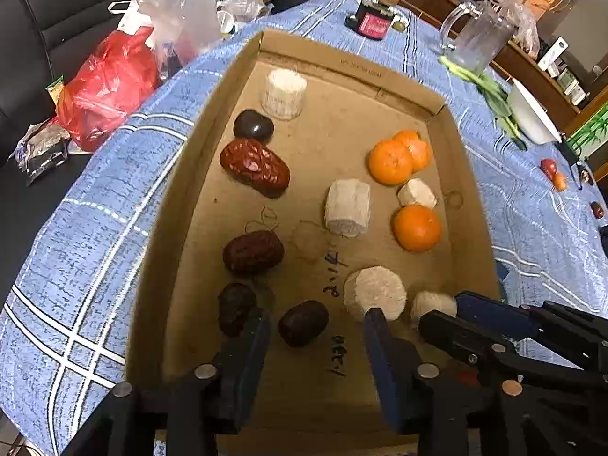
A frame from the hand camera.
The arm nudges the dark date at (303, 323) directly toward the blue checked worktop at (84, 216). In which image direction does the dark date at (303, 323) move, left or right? left
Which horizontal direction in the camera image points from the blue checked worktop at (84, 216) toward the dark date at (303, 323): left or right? right
